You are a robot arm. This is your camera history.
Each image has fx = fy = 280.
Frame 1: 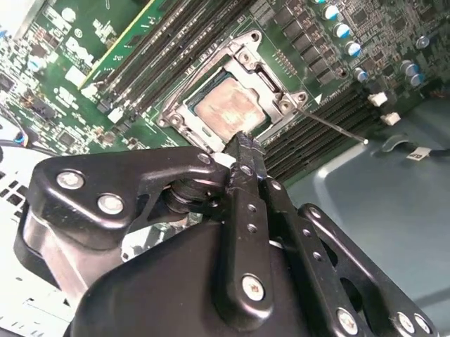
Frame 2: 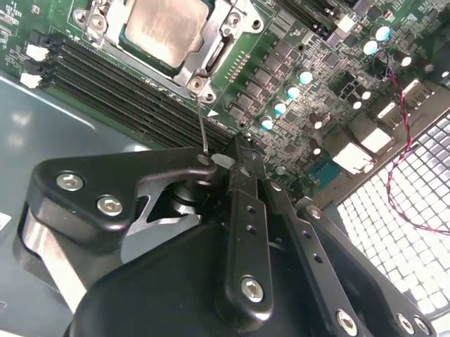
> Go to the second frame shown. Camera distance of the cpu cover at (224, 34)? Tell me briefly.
Somewhere near 17.3 centimetres.
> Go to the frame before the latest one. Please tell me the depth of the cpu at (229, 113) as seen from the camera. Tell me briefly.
20.9 centimetres or so.
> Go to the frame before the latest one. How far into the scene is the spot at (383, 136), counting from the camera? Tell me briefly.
21.5 centimetres.
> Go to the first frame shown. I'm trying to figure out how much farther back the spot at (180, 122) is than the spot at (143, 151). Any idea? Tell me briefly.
Roughly 11.9 centimetres.
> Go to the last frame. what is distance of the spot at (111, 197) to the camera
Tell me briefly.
Somewhere near 7.2 centimetres.
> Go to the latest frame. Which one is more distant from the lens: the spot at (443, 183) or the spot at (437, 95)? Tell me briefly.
Probably the spot at (437, 95).
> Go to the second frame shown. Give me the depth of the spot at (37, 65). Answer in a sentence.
It's 17.4 centimetres away.
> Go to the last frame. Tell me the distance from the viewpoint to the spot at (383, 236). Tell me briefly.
16.0 centimetres, roughly.
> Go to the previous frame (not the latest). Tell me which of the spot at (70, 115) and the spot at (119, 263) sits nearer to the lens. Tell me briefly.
Going with the spot at (119, 263).
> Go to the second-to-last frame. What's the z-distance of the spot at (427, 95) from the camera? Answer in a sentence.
The camera is 20.4 centimetres from the spot at (427, 95).
